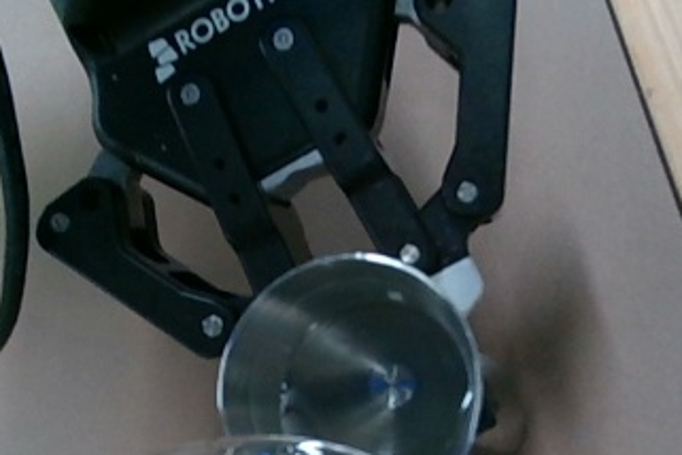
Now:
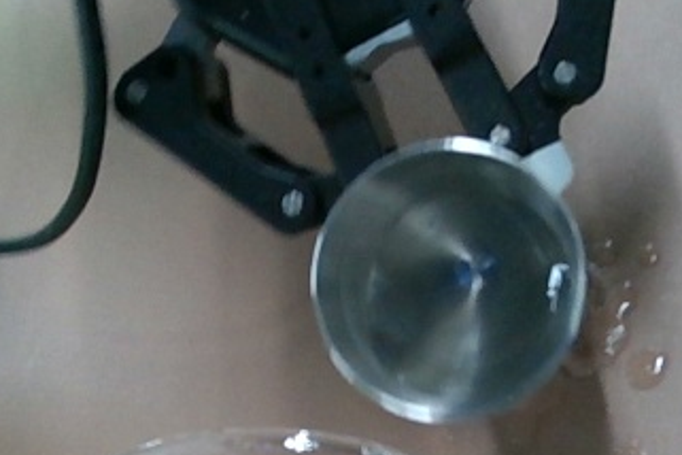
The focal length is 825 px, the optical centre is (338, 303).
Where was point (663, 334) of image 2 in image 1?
[590, 441]
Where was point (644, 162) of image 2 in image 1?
[567, 272]
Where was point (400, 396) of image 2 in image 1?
out of view
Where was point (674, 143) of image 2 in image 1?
[595, 254]
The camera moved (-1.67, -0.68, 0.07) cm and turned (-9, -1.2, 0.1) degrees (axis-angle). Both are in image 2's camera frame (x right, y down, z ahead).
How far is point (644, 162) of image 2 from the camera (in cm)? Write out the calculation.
Match in image 1: (567, 272)
Lens distortion: small
With the camera's turn undone = (567, 272) rotated by (9, 1.2, -0.1) degrees = (590, 139)
Disparity in x = 590 - 644 = -54 px
Pixels from centre = 590 - 338 = 252 px
Depth = (focal length * move right - pixels from centre * move ahead) / disparity = (825 * (-1.67) - 252 * 0.07) / (-54) = (-1377.75 - 17.64) / (-54) = -1395.39 / (-54) = 25.8 cm
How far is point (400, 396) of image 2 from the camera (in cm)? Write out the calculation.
Match in image 1: out of view, so can't triangulate
Estimated depth ≈ 17.0 cm
